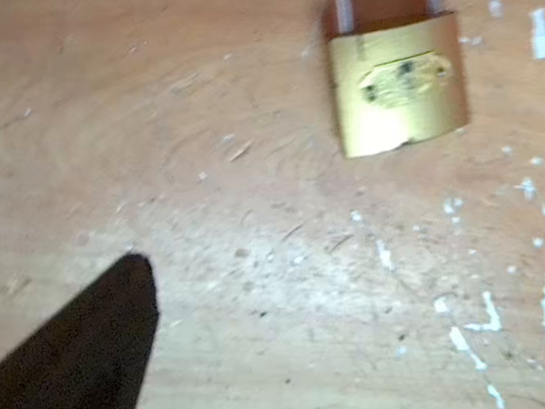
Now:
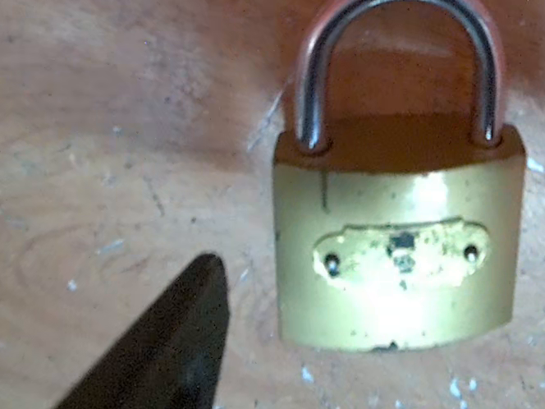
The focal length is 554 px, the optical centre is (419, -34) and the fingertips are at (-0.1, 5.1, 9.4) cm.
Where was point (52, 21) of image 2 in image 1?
out of view
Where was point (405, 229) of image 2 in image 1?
[406, 60]
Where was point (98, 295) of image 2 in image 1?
[219, 180]
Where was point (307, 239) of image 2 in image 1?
[354, 81]
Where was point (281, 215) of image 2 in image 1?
[337, 73]
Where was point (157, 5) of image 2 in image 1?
out of view
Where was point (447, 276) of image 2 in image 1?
[432, 87]
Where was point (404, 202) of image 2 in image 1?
[402, 44]
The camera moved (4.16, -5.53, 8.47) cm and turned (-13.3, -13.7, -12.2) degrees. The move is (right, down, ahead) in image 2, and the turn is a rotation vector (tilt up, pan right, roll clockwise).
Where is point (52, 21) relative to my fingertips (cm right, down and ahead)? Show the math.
In image 1: out of view, so can't triangulate
Depth ~ 10.2 cm
Right of the camera = (x - centre x) * depth / focal length = (52 - 419) * 10.2 / 554 = -6.8 cm
Down from the camera = (y - centre y) * depth / focal length = (21 - (-34)) * 10.2 / 554 = 1.0 cm
From the fingertips = (right, down, depth) - fingertips = (-6.8, 1.0, 10.2) - (-0.1, 5.1, 9.4) = (-6.7, -4.1, 0.8) cm
Would closing now pinch that exact spot? no
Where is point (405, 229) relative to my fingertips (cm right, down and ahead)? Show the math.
In image 1: (406, 60)
Lens distortion: small
Corrected for the turn = (406, 60) rotated by (13.3, 13.7, 12.2) degrees = (533, -59)
Disparity in y = -59 - 229 = -288 px
Pixels from centre = -59 - (-34) = -25 px
Depth = (focal length * move down - pixels from centre * move ahead) / disparity = (554 * (-5.53) - (-25) * 8.47) / (-288) = (-3063.62 - (-211.75)) / (-288) = -2851.87 / (-288) = 9.9 cm
Right of the camera ~ -0.3 cm
Down from the camera ~ 4.4 cm
From the fingertips = (right, down, depth) - fingertips = (-0.3, 4.4, 9.9) - (-0.1, 5.1, 9.4) = (-0.2, -0.7, 0.5) cm
Would closing now pinch that exact spot? maybe
